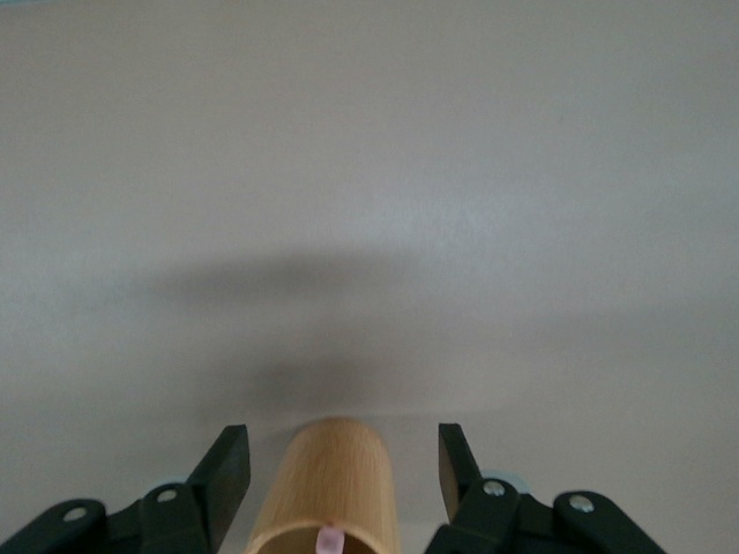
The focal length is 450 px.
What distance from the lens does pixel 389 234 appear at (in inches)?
12.56

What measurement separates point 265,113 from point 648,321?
31.3cm

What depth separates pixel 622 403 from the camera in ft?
1.069

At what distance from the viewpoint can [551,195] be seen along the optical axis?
1.036 ft

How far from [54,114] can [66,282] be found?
0.394ft

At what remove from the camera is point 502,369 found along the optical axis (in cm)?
32.5

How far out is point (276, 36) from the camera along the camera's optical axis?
31.0cm

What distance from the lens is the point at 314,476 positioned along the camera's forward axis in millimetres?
248

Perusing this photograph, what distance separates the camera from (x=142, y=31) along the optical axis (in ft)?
1.020

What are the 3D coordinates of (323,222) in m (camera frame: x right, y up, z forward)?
(-0.035, 0.040, 0.319)

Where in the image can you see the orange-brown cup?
(335, 485)

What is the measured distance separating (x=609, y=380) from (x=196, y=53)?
0.377m

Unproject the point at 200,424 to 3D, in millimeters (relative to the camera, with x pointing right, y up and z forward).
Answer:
(-128, -108, 330)

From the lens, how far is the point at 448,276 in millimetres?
321

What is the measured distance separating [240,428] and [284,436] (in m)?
0.194
